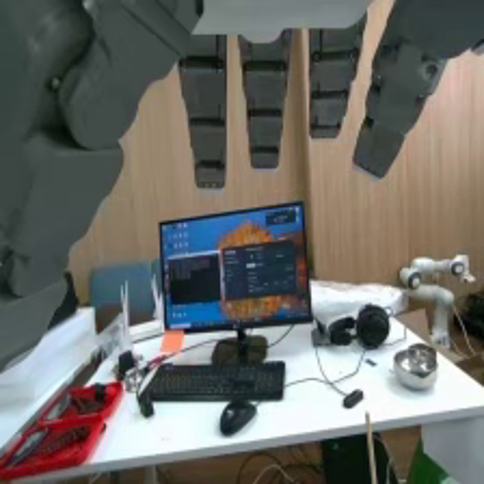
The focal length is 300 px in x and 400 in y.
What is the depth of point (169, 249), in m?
1.121
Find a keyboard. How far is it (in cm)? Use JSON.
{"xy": [217, 381], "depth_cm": 93.0}
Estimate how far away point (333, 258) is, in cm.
252.5
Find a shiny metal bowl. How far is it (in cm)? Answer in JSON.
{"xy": [415, 368], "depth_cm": 80.1}
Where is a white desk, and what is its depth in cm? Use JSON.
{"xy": [323, 415], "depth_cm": 75.7}
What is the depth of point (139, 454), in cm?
71.7
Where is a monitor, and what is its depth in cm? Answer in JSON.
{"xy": [234, 269], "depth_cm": 108.8}
